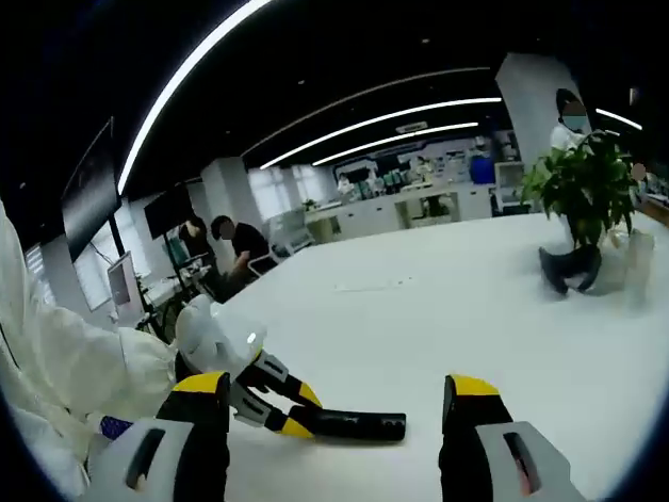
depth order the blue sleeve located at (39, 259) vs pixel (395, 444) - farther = not in the image
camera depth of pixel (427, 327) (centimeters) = 36.9
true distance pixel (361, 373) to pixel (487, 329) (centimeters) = 22.7
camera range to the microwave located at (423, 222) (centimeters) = not visible
